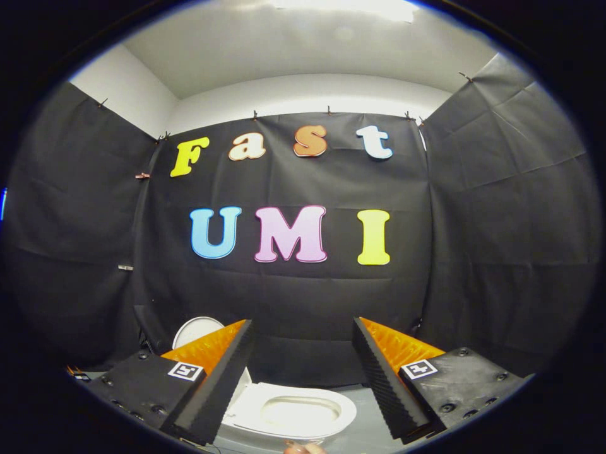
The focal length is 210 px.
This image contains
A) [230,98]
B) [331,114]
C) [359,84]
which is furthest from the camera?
[230,98]

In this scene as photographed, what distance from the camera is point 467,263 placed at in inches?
27.82

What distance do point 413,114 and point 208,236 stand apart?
1.78m

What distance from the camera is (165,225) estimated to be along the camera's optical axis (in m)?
1.11

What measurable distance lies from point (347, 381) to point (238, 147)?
1.74 metres

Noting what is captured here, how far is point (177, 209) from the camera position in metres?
1.12

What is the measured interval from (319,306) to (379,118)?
1.45m

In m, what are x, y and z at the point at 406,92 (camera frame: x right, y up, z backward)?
(1.137, 1.754, -1.609)

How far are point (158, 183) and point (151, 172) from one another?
0.20 meters

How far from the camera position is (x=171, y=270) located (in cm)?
103.1

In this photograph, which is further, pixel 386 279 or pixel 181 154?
pixel 181 154

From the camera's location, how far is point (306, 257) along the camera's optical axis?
965 millimetres

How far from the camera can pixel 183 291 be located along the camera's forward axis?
0.99 metres

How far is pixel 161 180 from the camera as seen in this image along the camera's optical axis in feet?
3.97

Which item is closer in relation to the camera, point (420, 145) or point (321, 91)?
point (420, 145)

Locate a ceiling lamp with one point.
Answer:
(347,7)

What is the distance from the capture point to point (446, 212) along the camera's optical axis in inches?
35.66

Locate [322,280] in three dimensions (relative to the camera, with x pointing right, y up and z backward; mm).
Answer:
(93, -288, -932)
